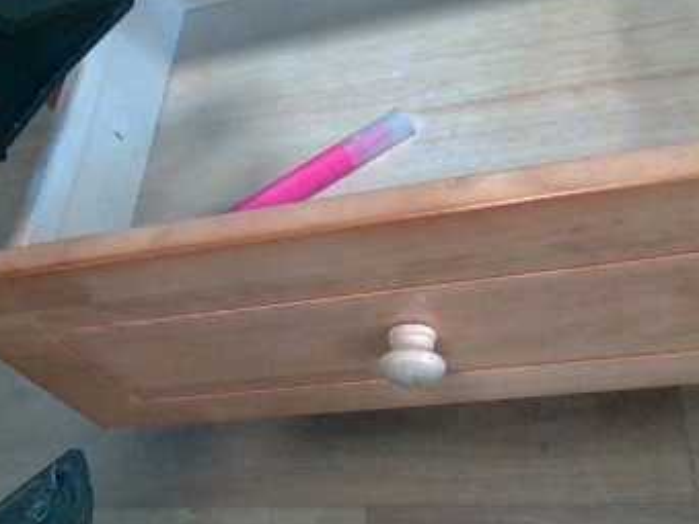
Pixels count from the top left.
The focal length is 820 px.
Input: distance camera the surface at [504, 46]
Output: 17.1 inches
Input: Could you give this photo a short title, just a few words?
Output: Pink marker in an open drawer
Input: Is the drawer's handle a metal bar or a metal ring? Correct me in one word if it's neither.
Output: Knob
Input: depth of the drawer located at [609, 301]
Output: 11.3 inches
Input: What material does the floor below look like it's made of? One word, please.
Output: Wood
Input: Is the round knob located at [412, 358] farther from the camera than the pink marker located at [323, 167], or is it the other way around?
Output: the pink marker
